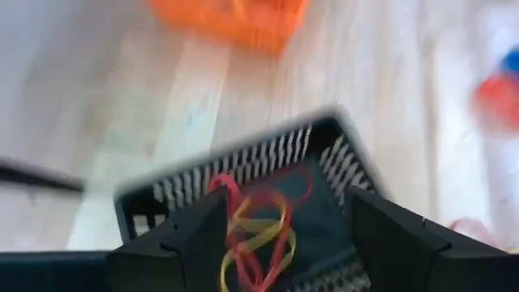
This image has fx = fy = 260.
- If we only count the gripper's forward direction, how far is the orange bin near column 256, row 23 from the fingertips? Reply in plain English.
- The approach depth from the fingertips to the orange bin near column 256, row 23 is about 145 millimeters.
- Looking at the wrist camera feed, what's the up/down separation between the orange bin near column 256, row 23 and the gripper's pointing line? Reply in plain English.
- According to the wrist camera, the orange bin near column 256, row 23 sits relative to the claw's center line at 79 millimeters up.
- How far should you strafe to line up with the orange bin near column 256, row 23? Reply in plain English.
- Taken left-right from the claw, the orange bin near column 256, row 23 is located 15 millimeters to the left.
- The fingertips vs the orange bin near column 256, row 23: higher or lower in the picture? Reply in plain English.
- In the picture, the fingertips appear lower than the orange bin near column 256, row 23.
